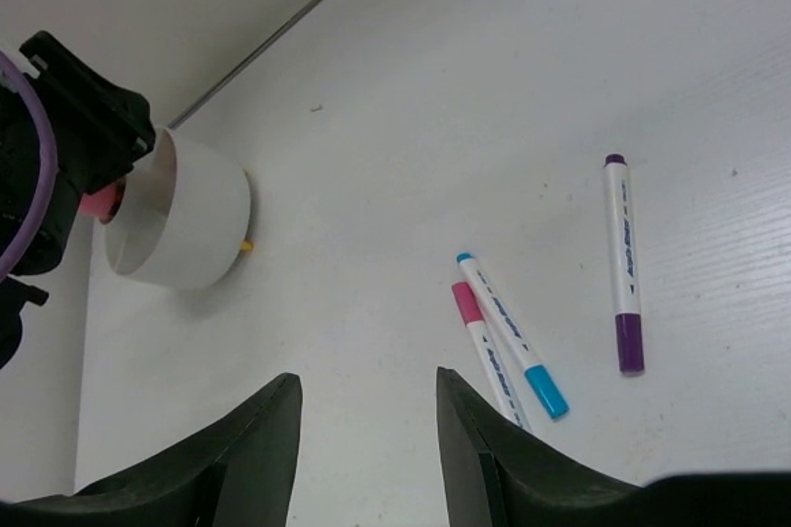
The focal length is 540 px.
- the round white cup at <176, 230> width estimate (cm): 11.0
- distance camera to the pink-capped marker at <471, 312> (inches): 13.9
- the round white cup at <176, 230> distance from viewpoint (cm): 47.2
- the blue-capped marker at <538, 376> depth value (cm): 31.4
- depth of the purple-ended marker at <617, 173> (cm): 30.5
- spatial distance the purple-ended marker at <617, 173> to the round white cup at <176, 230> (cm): 35.7
